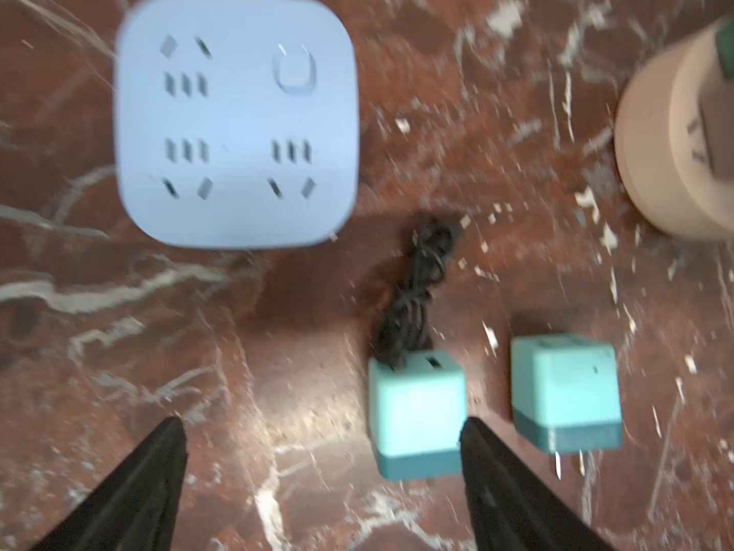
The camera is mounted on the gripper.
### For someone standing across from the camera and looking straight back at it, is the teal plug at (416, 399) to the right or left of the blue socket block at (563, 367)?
right

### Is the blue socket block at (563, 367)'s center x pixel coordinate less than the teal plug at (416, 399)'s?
no

